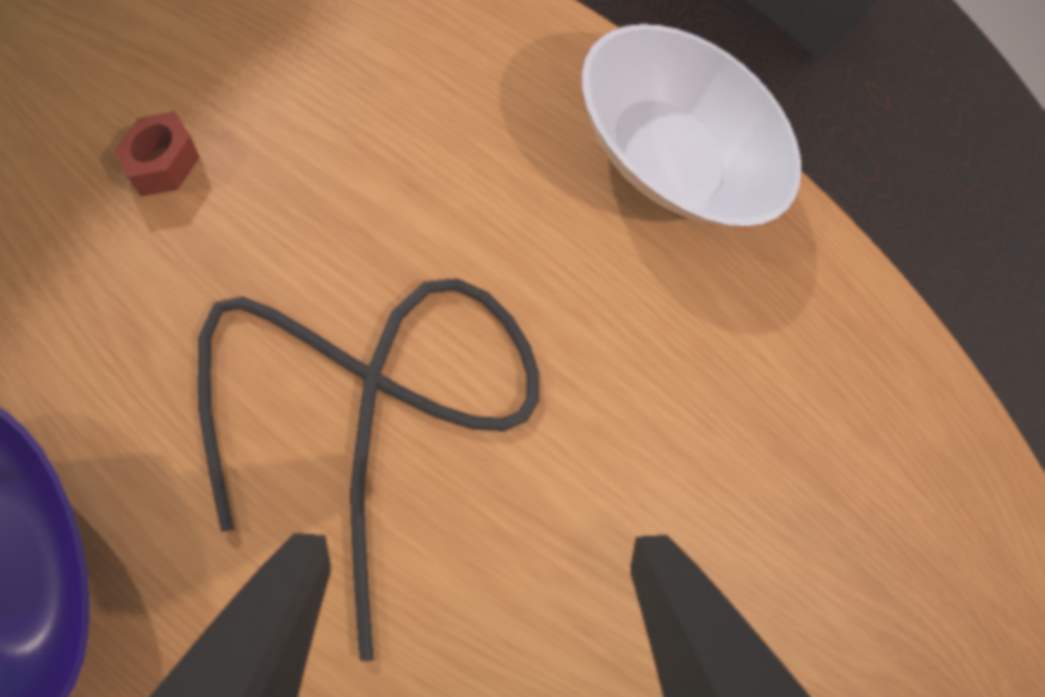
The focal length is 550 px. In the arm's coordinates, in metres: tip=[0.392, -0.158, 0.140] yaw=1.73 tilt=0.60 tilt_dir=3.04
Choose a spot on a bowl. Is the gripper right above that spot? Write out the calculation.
Bowl: pixel (7, 573)
Going straight down, the gripper lands at: (447, 535)
Gap right in the image ~ -0.182 m
Gap up in the image ~ -0.031 m
Image right, in the arm's axes = (cos(yaw), sin(yaw)) = (cos(1.73), sin(1.73)) = (-0.159, 0.987)
Image up, in the arm's axes = (-sin(yaw), cos(yaw)) = (-0.987, -0.159)
Move = gap right * image right + gap up * image up = -0.182 * (-0.159, 0.987) + (-0.031) * (-0.987, -0.159) = (0.060, -0.175) m
Target = tip + move = (0.392, -0.158) + (0.060, -0.175) = (0.452, -0.333) m
Distance to move = sqrt(0.060**2 + (-0.175)**2) = 0.185 m
Lined up (within 0.02 m)? 0.185 >= 0.02, so no
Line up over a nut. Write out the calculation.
Nut: pixel (150, 141)
Going straight down, the gripper lands at: (447, 535)
Gap right in the image ~ -0.141 m
Gap up in the image ~ 0.158 m
Image right, in the arm's axes = (cos(yaw), sin(yaw)) = (cos(1.73), sin(1.73)) = (-0.159, 0.987)
Image up, in the arm's axes = (-sin(yaw), cos(yaw)) = (-0.987, -0.159)
Move = gap right * image right + gap up * image up = -0.141 * (-0.159, 0.987) + 0.158 * (-0.987, -0.159) = (-0.134, -0.164) m
Target = tip + move = (0.392, -0.158) + (-0.134, -0.164) = (0.258, -0.322) m
Distance to move = sqrt((-0.134)**2 + (-0.164)**2) = 0.212 m
Lined up already (within 0.02 m)? 0.212 >= 0.02, so no
